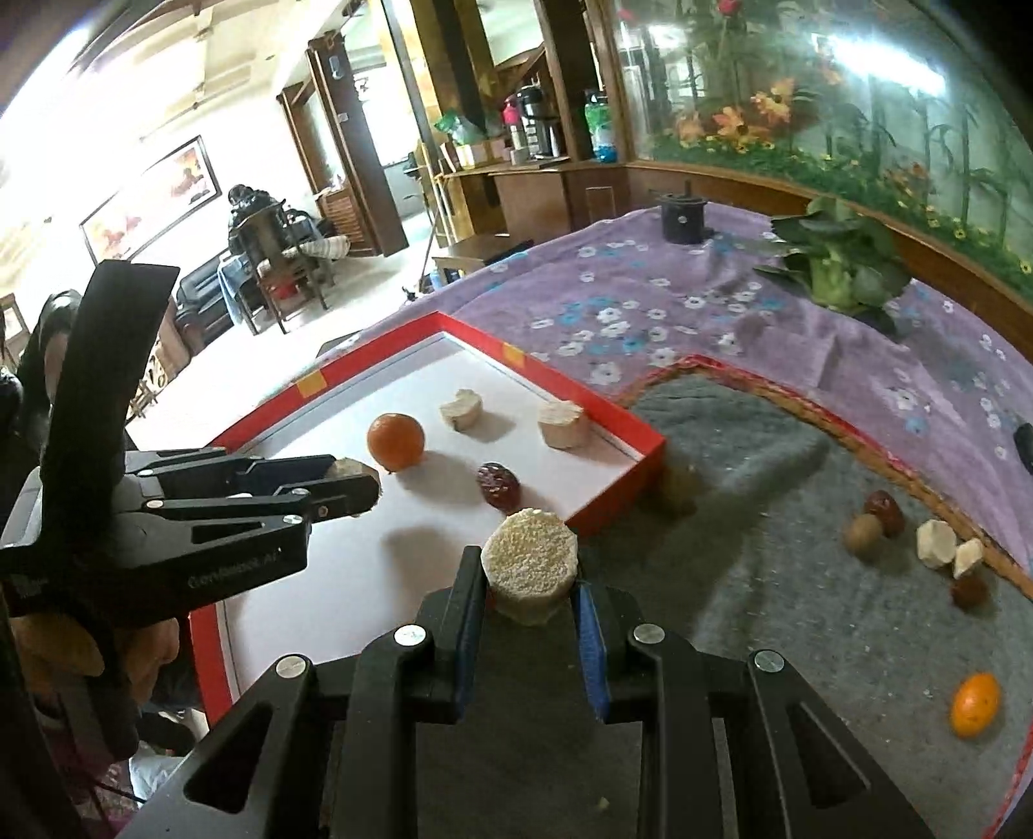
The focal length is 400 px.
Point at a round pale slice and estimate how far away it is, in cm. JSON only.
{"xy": [530, 570], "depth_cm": 10.3}
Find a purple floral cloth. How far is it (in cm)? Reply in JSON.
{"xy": [645, 303], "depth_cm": 34.2}
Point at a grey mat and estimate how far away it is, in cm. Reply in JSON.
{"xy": [742, 581], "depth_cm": 15.8}
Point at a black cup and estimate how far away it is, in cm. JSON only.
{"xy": [682, 215], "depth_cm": 41.1}
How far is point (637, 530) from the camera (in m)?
0.185
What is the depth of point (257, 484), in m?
0.162
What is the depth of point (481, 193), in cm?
184.6
